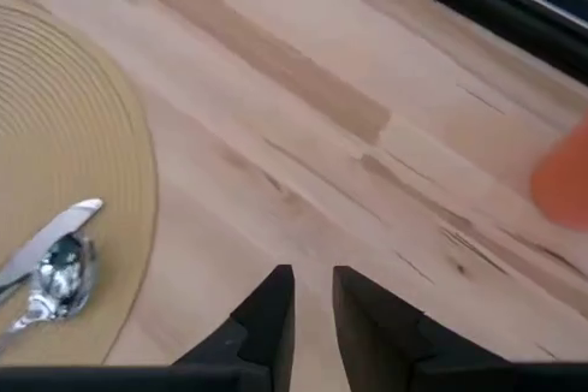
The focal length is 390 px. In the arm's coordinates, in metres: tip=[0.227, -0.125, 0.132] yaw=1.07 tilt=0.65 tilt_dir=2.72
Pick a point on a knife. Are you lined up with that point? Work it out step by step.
Knife: at (1, 286)
Spot straight below the gripper: (311, 312)
Offset right in the picture ≈ -0.199 m
Offset up in the picture ≈ 0.015 m
Picture right, in the arm's axes = (cos(yaw), sin(yaw)) = (cos(1.07), sin(1.07)) = (0.480, 0.877)
Picture up, in the arm's axes = (-sin(yaw), cos(yaw)) = (-0.877, 0.480)
Move = offset right · picture right + offset up · picture up = -0.199 · (0.480, 0.877) + 0.015 · (-0.877, 0.480) = (-0.109, -0.167) m
Goal = tip + move = (0.227, -0.125) + (-0.109, -0.167) = (0.118, -0.292) m
Length of the move = √((-0.109)² + (-0.167)²) = 0.199 m
Lined up (within 0.02 m)? 0.199 ≥ 0.02, so no
